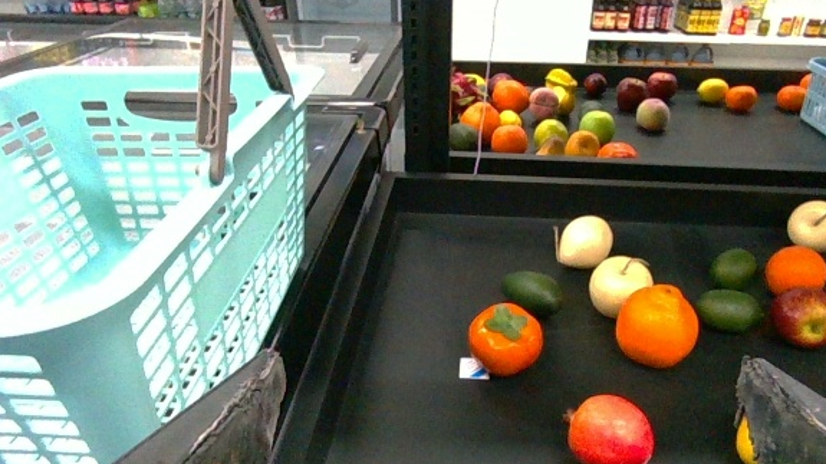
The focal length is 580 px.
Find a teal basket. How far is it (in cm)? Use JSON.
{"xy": [145, 272], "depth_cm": 27.5}
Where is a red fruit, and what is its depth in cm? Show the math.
Position in the image: (611, 437)
Edge pixels: (568, 438), (652, 438)
Apparent span = 652 − 568 = 84 px
Actual span ≈ 7.9 cm
Depth = focal length × actual span ÷ apparent span = 580 × 7.9 ÷ 84 = 54.5 cm
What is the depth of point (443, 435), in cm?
61.2
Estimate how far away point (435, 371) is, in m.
0.695
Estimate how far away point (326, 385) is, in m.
0.574
